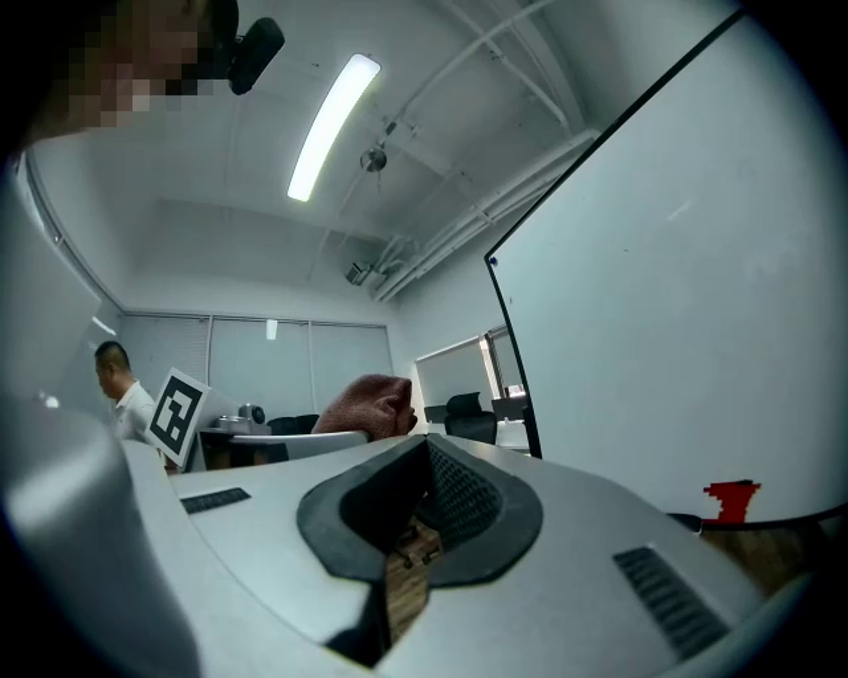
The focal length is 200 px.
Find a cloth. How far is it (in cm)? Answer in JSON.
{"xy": [367, 404], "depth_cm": 17.4}
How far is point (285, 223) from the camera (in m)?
2.310
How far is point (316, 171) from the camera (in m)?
1.112
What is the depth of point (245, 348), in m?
1.782
